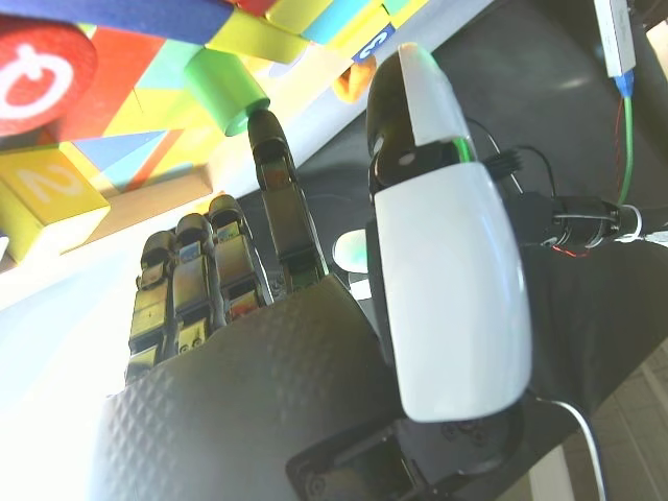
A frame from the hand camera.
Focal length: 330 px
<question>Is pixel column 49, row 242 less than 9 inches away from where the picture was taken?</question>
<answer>yes</answer>
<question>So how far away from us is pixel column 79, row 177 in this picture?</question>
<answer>Roughly 4.4 inches from the viewpoint.</answer>
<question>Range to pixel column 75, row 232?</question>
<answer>4.5 inches or so.</answer>
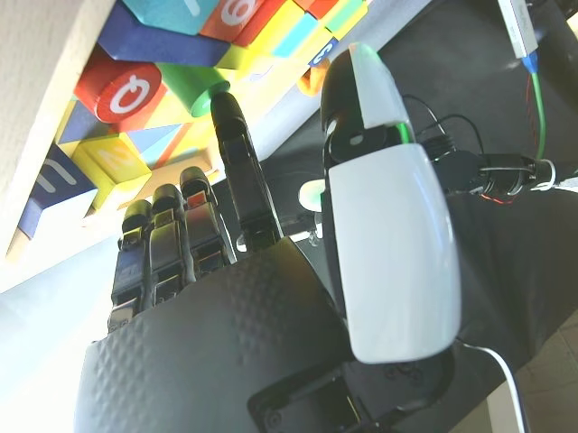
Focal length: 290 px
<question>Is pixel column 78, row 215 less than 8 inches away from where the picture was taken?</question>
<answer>yes</answer>
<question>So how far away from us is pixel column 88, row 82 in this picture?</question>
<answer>Roughly 3.5 inches from the viewpoint.</answer>
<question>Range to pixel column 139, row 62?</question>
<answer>3.7 inches or so.</answer>
